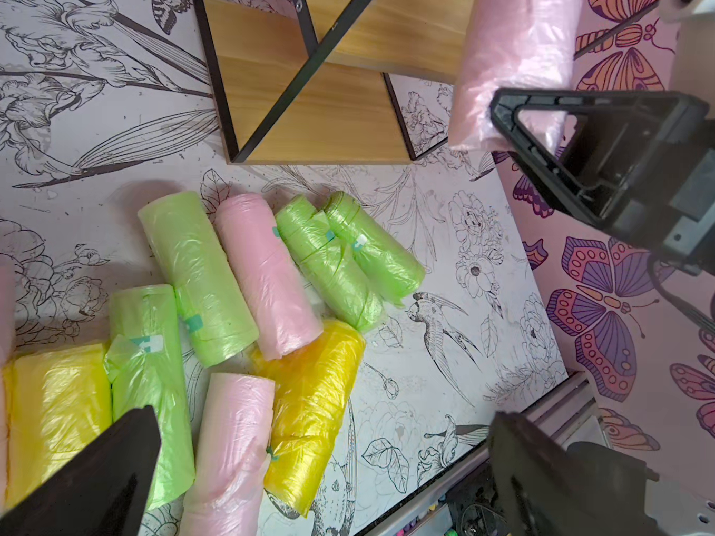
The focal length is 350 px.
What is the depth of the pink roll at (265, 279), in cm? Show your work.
True size ≈ 13.9 cm
Opposite edges: (229, 198), (296, 349)
Size in the image = √((296 - 229)² + (349 - 198)²) = 165 px
Distance = focal length · true size / size in the image = 350 · 13.9 / 165 = 29.5 cm
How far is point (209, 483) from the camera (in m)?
0.246
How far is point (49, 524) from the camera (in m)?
0.060
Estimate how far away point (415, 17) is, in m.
0.321
